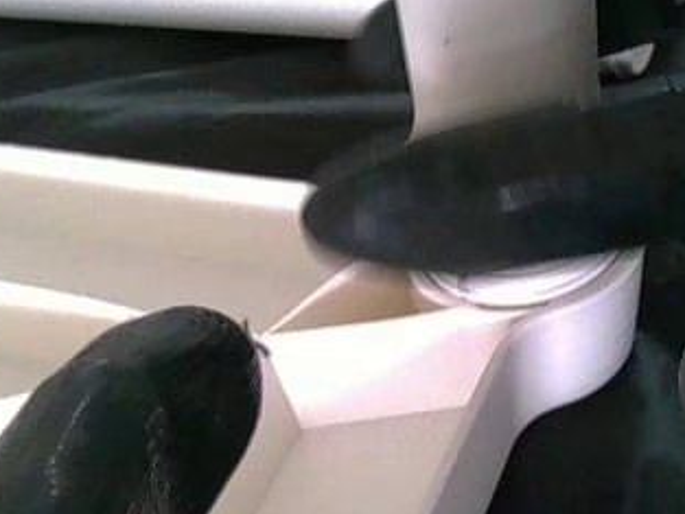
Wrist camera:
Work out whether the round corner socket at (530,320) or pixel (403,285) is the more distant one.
pixel (403,285)

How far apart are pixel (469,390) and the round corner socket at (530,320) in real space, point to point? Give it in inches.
1.0

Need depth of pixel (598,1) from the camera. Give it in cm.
16.8

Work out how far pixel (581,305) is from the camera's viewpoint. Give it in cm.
18.2

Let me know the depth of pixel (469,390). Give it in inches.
7.8

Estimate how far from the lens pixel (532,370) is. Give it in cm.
19.7

